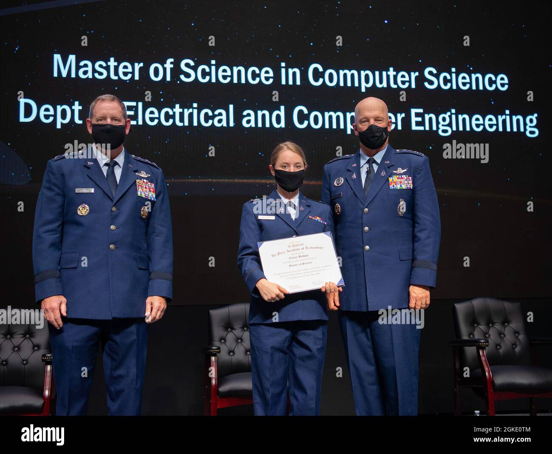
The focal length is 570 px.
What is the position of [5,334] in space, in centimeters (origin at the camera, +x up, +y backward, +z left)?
(-74, -391, 187)

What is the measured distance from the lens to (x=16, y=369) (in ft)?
12.5

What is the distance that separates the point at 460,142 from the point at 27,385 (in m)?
3.65

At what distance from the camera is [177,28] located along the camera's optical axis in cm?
433

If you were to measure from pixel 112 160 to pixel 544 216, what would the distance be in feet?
11.5

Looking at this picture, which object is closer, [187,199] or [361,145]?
[361,145]

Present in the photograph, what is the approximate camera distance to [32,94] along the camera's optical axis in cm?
415

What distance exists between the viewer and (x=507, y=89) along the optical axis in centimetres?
461

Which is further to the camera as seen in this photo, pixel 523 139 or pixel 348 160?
pixel 523 139

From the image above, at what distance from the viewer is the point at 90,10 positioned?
4.27 m

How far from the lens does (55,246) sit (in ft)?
8.02

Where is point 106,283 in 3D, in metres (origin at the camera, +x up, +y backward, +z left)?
(-0.25, -2.44, 0.73)

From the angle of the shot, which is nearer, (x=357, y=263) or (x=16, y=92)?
(x=357, y=263)

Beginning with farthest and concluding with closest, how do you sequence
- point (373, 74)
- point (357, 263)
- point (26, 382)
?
point (373, 74) > point (26, 382) > point (357, 263)

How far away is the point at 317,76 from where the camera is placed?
14.5 ft

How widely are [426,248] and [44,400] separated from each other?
2429 mm

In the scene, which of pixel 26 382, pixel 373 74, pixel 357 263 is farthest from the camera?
pixel 373 74

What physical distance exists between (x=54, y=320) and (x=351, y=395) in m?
2.73

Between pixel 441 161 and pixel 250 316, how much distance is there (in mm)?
2514

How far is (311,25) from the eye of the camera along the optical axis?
4465 millimetres

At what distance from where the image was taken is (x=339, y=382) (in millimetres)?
4469

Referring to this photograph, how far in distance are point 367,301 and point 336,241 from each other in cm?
38

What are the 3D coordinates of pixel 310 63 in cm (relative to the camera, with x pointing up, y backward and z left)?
(128, -443, -27)
